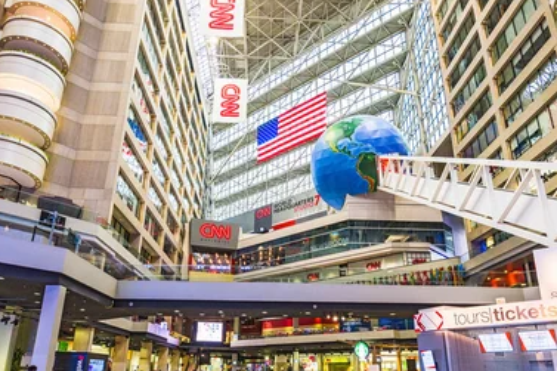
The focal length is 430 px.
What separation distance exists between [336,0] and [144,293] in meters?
43.6

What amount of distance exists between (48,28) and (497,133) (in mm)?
29010

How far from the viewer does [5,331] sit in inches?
906

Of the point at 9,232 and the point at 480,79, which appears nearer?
the point at 9,232

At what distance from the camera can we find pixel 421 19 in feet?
161

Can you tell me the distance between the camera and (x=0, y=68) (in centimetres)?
2462

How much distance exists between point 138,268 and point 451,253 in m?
29.1

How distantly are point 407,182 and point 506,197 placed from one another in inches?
217

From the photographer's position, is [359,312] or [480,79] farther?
[480,79]

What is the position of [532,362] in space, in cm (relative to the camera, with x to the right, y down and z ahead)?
(728, 509, 1183)

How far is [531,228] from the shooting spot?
9.19 m

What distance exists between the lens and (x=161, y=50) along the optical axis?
41.1 metres

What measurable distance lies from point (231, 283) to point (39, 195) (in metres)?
11.8

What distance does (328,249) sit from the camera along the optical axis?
147 ft

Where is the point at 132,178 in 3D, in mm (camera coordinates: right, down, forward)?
(-10474, -423, 31129)

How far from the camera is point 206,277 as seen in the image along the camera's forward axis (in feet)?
74.8

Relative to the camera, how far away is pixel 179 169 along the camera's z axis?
4805 centimetres

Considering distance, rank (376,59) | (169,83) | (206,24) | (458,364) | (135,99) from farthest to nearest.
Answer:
(376,59) → (169,83) → (135,99) → (206,24) → (458,364)

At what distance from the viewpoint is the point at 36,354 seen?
48.7 feet

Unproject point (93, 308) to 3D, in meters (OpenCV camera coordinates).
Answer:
(-9.35, 6.25, 21.34)

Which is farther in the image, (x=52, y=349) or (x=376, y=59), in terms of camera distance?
(x=376, y=59)

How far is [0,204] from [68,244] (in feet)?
28.6

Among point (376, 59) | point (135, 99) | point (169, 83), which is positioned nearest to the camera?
point (135, 99)
